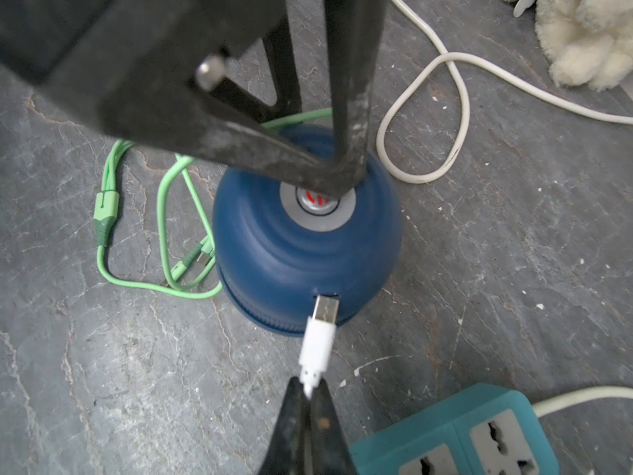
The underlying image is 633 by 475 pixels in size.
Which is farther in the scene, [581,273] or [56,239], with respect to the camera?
[581,273]

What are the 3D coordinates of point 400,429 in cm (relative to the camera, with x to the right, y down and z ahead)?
(5.5, 11.6, 17.3)

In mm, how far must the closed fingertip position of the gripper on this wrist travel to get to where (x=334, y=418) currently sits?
25

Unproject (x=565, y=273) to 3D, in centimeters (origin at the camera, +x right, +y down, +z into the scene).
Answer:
(22.4, 3.0, 24.3)

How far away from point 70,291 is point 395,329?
0.759ft

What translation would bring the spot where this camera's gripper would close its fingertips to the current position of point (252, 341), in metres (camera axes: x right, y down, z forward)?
(-0.044, 0.017, 0.091)

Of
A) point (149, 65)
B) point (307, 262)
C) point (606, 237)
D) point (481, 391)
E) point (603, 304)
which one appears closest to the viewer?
point (149, 65)

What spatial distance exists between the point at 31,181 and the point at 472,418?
346 mm

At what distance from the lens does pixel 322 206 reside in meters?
0.10

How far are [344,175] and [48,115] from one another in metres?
0.28

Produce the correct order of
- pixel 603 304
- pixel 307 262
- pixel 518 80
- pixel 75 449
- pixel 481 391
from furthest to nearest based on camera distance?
pixel 518 80
pixel 603 304
pixel 481 391
pixel 75 449
pixel 307 262

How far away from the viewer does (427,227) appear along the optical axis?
0.776 feet

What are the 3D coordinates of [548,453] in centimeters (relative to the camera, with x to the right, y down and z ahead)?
(14.0, 12.2, 16.3)

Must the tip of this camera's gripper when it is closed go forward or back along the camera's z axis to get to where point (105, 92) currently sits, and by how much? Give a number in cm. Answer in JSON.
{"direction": "back", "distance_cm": 5.2}

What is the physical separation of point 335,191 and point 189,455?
0.18 metres

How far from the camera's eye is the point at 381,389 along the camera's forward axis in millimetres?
188

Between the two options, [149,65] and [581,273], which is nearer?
[149,65]

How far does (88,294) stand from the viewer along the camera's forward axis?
180 mm

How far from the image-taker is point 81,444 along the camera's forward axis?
0.505ft

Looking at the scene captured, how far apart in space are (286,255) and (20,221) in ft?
0.74

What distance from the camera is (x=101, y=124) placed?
0.05m

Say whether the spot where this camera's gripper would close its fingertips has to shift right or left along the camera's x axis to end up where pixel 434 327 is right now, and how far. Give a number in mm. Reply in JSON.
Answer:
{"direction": "right", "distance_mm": 93}

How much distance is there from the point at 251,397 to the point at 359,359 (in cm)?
7.8

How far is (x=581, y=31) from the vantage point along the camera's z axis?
0.974ft

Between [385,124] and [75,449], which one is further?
[385,124]

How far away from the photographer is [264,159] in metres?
0.07

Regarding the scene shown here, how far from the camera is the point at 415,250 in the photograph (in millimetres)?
227
